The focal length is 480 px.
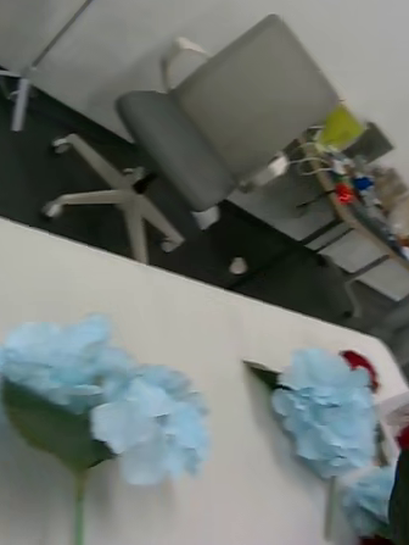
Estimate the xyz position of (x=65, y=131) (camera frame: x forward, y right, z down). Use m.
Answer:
(1.992, -0.602, -0.612)

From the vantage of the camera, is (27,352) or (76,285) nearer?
(27,352)

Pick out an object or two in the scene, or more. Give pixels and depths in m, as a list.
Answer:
- blue flower (94, 405): 0.307 m

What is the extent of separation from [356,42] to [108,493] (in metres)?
2.351

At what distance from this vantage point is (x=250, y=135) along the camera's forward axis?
183.7 cm

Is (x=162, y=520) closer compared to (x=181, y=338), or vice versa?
(x=162, y=520)

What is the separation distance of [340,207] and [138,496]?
1.857m

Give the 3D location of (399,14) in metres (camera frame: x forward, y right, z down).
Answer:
(2.135, 0.907, -1.198)

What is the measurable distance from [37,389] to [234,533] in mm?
289

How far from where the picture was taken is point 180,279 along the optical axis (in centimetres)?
64.3

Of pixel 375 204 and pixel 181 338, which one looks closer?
pixel 181 338

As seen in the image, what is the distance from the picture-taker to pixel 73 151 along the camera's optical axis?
1.956m

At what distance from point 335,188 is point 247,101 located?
606mm

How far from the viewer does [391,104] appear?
2.635 meters

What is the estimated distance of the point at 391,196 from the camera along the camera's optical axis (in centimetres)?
294.3

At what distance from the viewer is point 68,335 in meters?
0.332

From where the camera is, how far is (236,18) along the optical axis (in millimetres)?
1918

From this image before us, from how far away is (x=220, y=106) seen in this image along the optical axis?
5.944 feet
